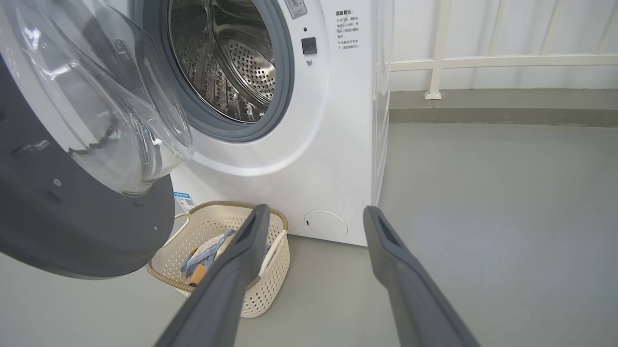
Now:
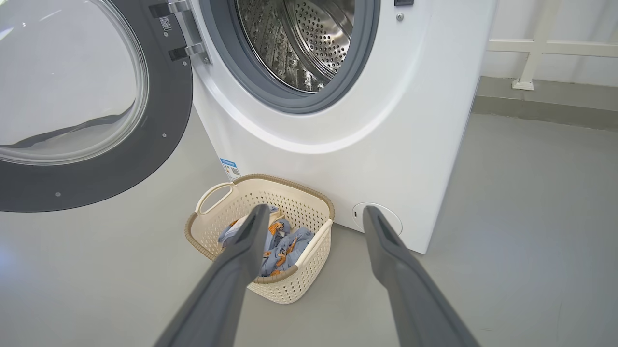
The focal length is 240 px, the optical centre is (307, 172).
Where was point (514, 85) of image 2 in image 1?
[426, 96]
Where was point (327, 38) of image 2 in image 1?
[261, 73]
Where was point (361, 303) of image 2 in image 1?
[322, 301]
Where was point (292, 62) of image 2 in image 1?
[233, 96]
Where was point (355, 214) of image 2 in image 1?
[307, 222]
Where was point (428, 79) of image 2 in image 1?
[337, 106]
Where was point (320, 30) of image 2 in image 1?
[254, 66]
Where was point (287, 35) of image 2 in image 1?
[224, 72]
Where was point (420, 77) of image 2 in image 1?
[332, 105]
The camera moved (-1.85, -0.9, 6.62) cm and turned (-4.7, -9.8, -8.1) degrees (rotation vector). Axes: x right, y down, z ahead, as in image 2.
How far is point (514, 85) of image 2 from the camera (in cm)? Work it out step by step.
In image 1: (426, 96)
Lens distortion: too large to triangulate
Depth ≈ 85.5 cm
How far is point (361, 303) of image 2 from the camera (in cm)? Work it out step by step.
In image 1: (322, 301)
Lens distortion: small
Corrected for the turn = (322, 301) rotated by (4.7, 9.8, 8.1) degrees = (346, 282)
Parallax in y = 282 − 303 = -21 px
Pixels from centre = 282 − 172 = 110 px
Depth = (focal length × move down − pixels from centre × move ahead) ÷ parallax = (240 × (-0.9) − 110 × 6.62) ÷ (-21) = (-216 − 728.2) ÷ (-21) = -944.2 ÷ (-21) = 45.0 cm
